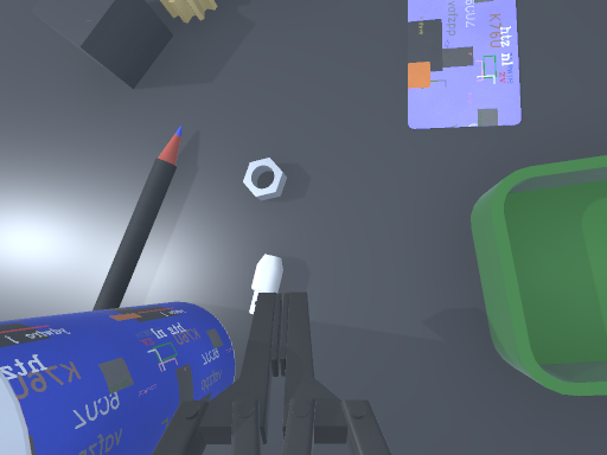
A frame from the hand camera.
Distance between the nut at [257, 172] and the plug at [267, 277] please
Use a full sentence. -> The straight-line distance between the nut at [257, 172] and the plug at [267, 277] is 0.058m.
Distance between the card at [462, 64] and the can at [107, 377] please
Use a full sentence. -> The straight-line distance between the card at [462, 64] and the can at [107, 377] is 0.207m.
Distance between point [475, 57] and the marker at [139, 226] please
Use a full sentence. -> The straight-line distance between point [475, 57] and the marker at [139, 226] is 0.201m.
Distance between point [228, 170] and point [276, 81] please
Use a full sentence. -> The straight-line distance between point [228, 170] and point [276, 81] is 0.059m.
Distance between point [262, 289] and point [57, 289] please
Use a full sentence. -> The straight-line distance between point [262, 289] and point [57, 289] is 0.133m.
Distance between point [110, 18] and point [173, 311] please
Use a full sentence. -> The straight-line distance between point [110, 18] and point [173, 311] is 0.155m.
